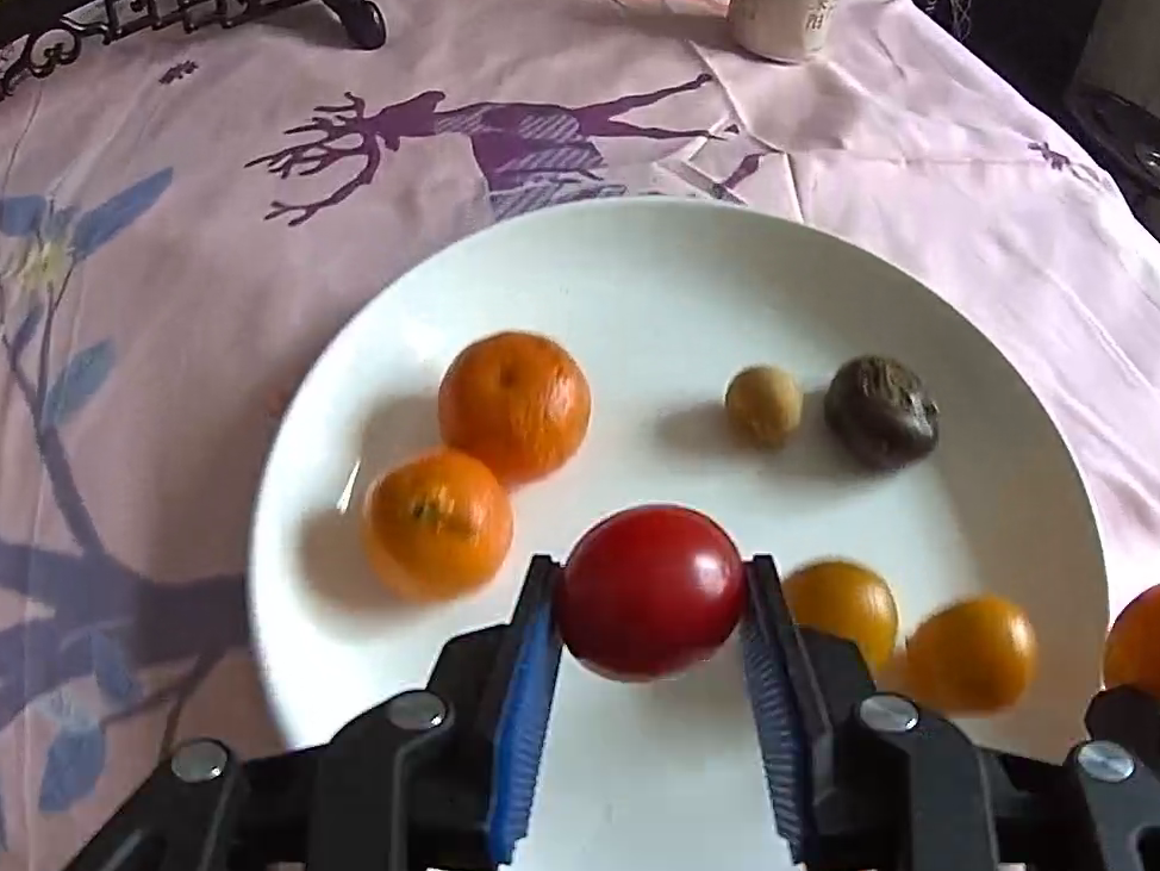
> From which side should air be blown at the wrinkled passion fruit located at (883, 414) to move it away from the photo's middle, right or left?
left
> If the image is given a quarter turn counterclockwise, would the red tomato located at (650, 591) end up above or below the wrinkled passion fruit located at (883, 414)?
below
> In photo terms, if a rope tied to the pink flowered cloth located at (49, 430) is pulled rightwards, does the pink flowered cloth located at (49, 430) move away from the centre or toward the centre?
toward the centre
